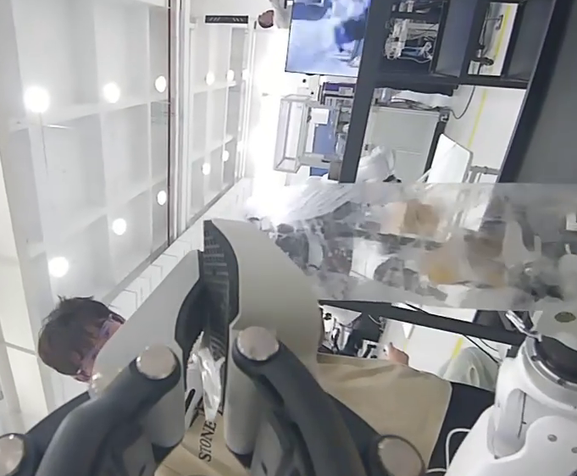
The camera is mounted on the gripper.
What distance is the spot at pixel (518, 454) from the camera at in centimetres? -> approx. 38.4 cm
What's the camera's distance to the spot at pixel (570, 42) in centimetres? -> approx. 75.0 cm
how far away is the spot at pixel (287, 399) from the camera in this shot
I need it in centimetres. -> approx. 8.0 cm
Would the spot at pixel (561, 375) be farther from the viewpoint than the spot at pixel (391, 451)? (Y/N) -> Y
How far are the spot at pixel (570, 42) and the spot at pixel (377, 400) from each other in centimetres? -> approx. 70.5 cm
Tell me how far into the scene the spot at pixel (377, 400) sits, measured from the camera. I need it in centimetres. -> approx. 74.5 cm
